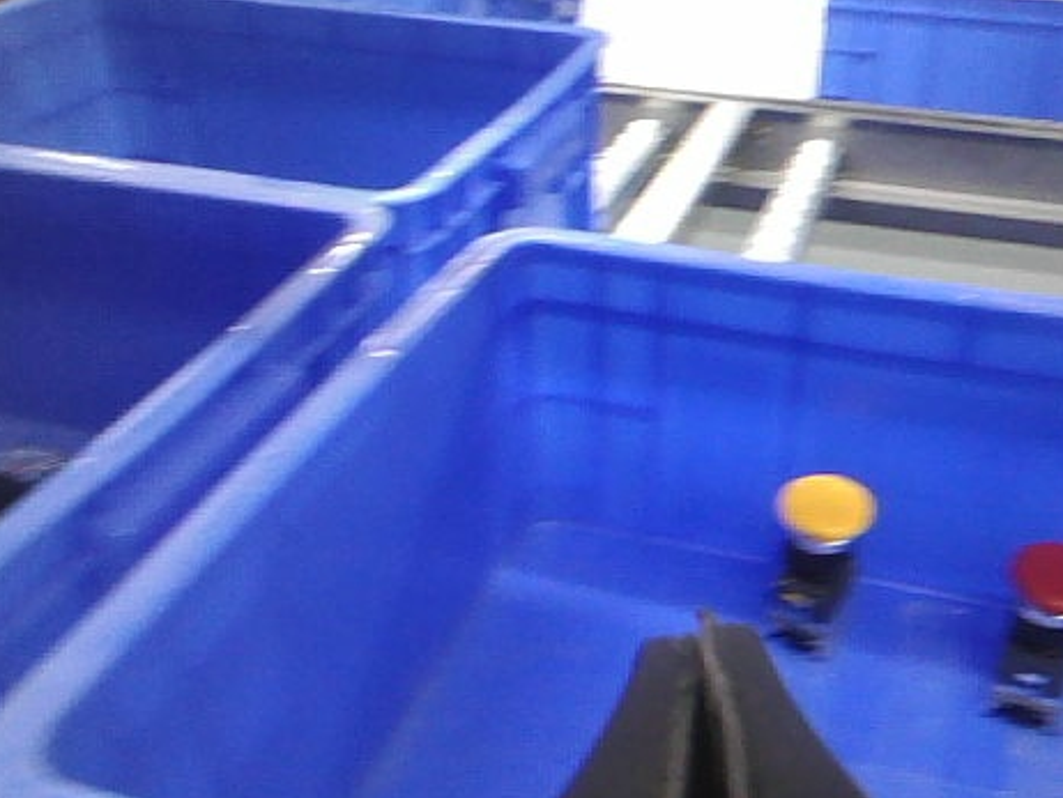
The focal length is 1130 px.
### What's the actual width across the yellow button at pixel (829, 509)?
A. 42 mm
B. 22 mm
A.

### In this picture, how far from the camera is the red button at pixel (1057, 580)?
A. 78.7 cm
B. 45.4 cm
B.

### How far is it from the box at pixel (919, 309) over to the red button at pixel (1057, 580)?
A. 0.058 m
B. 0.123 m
B.

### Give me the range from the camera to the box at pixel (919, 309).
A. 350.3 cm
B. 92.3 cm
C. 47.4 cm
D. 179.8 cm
C.

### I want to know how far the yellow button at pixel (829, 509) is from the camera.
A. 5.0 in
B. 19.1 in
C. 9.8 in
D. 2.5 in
B.

